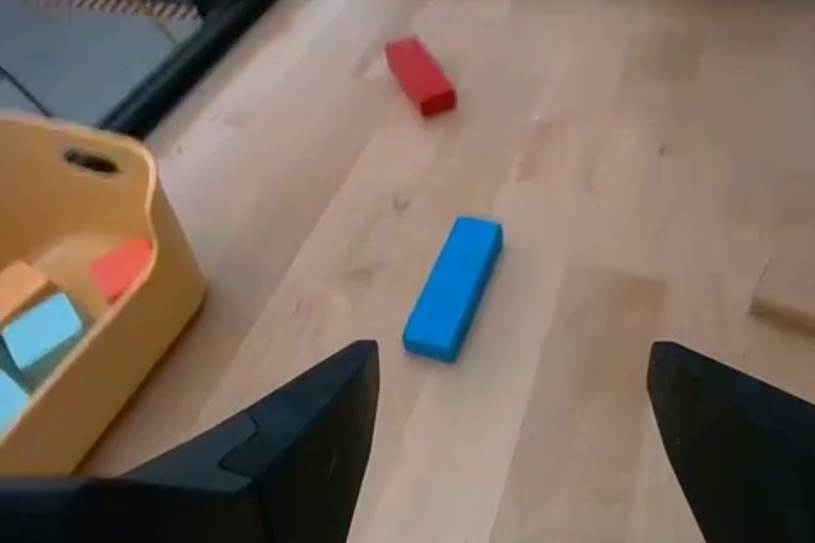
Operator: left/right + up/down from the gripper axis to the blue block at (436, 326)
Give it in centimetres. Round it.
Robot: left 2, down 5
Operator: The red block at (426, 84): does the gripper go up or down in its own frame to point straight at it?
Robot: up
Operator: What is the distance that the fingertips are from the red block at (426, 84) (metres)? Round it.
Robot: 0.29
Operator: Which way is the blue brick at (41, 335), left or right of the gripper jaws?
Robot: left
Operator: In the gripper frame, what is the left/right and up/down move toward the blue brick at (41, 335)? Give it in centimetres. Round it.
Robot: left 20, down 5
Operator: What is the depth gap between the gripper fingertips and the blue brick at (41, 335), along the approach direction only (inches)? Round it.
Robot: 5
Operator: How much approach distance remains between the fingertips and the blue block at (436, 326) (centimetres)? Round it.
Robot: 13
